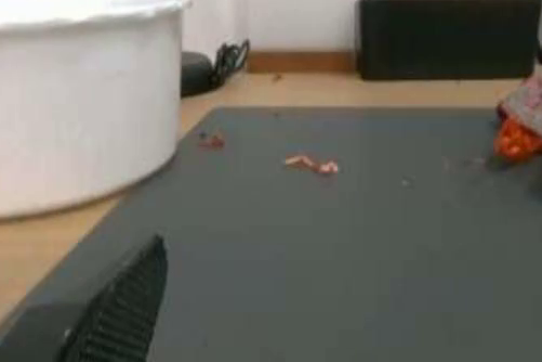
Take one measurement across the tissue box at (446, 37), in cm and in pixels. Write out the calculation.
Real size ≈ 23.1 cm
Edges: (356, 38), (536, 37)
Apparent size = sqrt((536 - 356)^2 + (38 - 37)^2) = 180 px
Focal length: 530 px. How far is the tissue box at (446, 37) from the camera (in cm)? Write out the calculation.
Depth = focal length * real size / apparent size = 530 * 23.1 / 180 = 68.0 cm
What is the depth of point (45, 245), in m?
0.304
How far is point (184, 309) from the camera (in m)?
0.242
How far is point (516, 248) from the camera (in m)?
0.284
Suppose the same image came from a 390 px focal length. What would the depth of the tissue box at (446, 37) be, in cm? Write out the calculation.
Depth = focal length * real size / apparent size = 390 * 23.1 / 180 = 50.0 cm
